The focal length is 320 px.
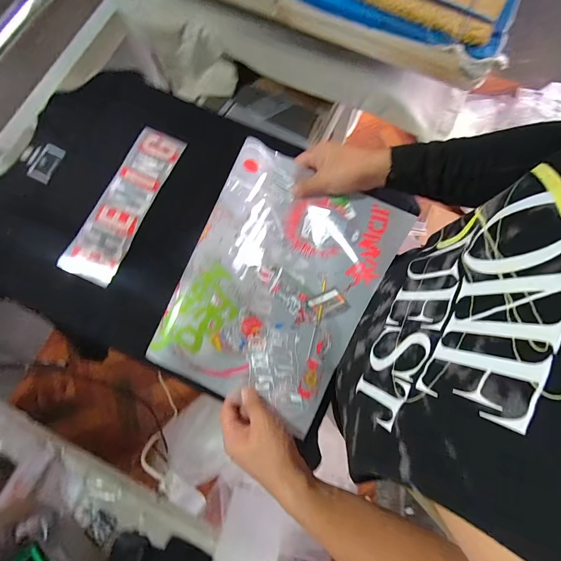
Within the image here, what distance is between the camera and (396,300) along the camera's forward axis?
1.118 ft

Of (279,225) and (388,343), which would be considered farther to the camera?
(279,225)

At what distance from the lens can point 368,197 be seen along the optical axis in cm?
45.5

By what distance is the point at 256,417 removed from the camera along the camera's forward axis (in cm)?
36.1

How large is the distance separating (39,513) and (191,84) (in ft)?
2.782

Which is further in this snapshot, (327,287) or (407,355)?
(327,287)

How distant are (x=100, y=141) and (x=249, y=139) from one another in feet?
0.906

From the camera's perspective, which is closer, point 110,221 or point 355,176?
point 355,176

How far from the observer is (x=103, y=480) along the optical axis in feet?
1.766

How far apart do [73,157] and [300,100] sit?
0.433m

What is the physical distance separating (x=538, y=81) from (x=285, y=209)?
7.842ft

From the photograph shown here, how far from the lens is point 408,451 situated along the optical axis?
21.9 cm

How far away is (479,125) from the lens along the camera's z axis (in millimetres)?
1591

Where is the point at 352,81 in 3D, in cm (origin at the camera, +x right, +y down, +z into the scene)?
(12.6, -35.0, 56.9)

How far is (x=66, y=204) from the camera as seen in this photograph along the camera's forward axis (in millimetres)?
553

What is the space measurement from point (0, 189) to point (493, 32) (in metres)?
0.745

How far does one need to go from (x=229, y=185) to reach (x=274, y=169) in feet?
0.250

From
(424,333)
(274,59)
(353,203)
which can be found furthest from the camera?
(274,59)

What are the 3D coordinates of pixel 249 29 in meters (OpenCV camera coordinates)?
(-0.055, -0.450, 0.582)

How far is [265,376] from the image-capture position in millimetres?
420

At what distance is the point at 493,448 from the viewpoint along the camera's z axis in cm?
16.8

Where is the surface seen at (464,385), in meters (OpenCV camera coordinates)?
(0.115, 0.066, 0.203)

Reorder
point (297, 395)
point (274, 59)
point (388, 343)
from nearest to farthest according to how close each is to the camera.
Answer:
point (388, 343) < point (297, 395) < point (274, 59)
